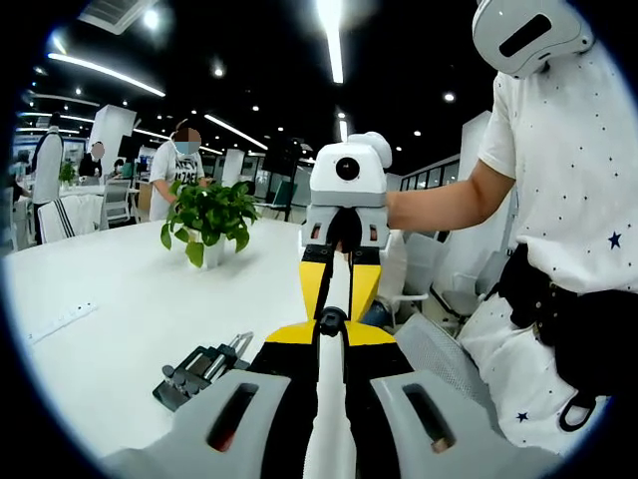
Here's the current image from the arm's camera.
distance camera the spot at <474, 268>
The distance between the lens and the spot at <474, 268> is 181.6 centimeters.
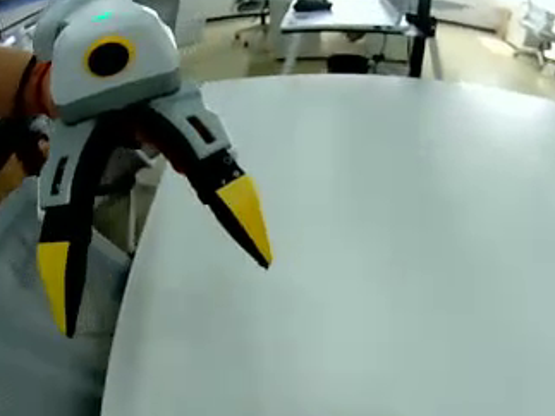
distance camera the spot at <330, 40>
The distance between the lens and the spot at <330, 40> is 301.8 centimeters.
